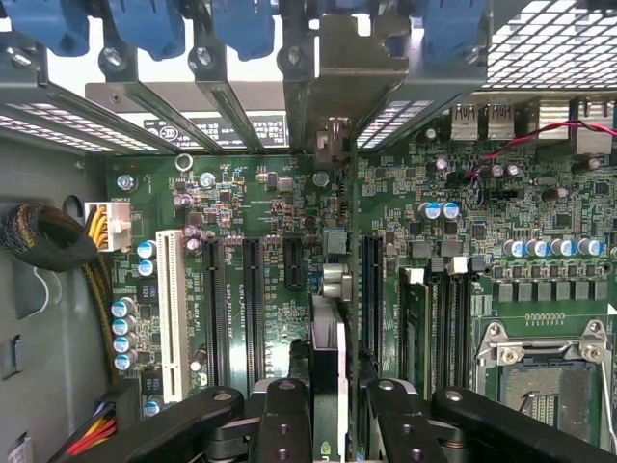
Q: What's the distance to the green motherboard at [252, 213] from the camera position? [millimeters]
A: 196 millimeters
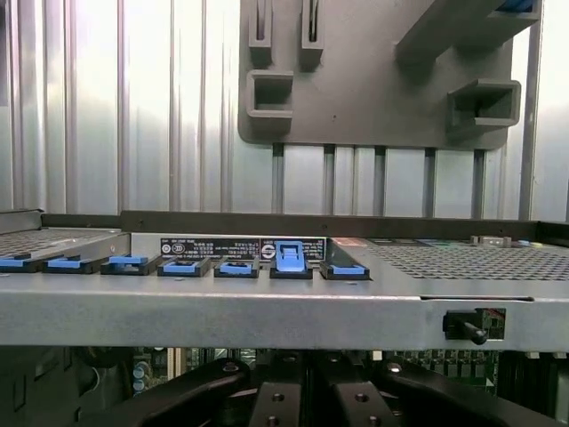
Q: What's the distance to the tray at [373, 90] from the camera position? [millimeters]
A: 263 millimeters
